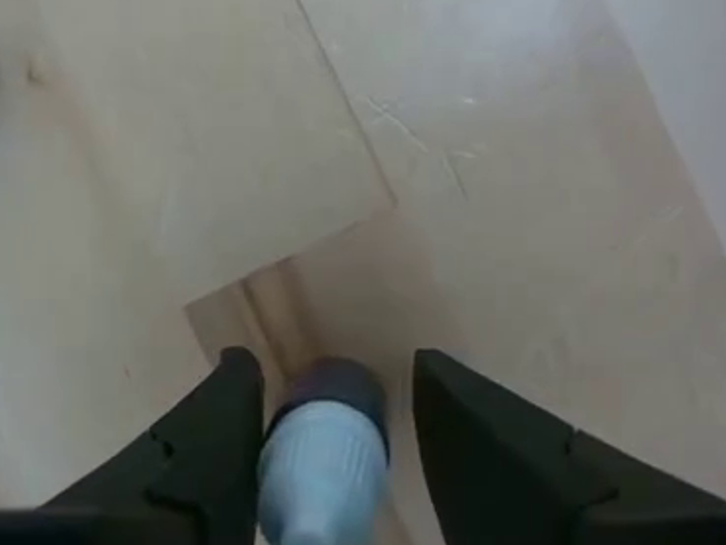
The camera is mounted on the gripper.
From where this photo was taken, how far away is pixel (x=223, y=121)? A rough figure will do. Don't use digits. Eleven centimetres
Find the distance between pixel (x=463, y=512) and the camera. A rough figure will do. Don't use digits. Nine centimetres
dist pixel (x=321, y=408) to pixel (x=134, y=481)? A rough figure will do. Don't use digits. Three centimetres
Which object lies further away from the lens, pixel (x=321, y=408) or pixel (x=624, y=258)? Pixel (x=624, y=258)
